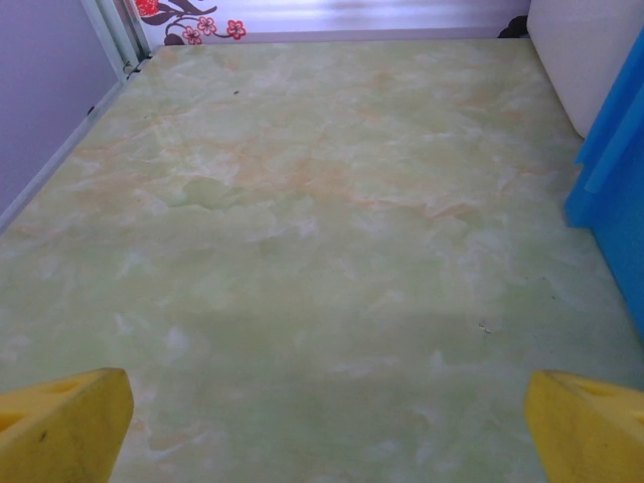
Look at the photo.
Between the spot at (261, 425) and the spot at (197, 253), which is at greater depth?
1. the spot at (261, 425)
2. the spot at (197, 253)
2
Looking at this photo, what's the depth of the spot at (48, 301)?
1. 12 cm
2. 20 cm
2
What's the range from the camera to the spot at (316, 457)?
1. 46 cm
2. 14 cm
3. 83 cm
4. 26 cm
2
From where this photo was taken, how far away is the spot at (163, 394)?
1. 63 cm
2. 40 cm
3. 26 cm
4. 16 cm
4
